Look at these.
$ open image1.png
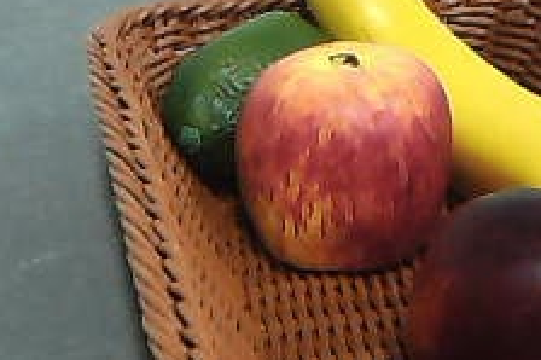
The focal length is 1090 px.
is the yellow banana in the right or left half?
right
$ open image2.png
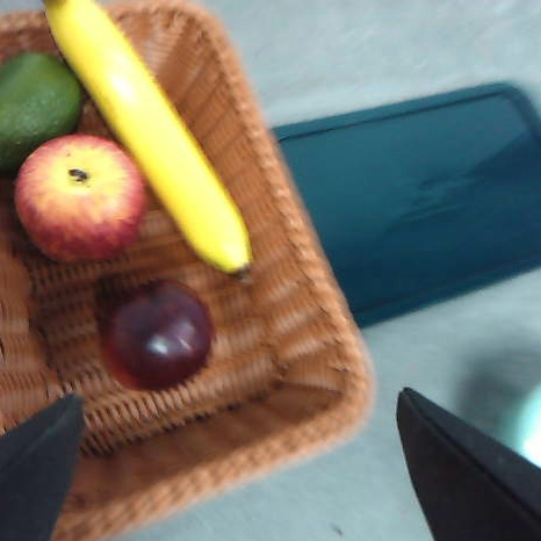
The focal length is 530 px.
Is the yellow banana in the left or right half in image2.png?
left
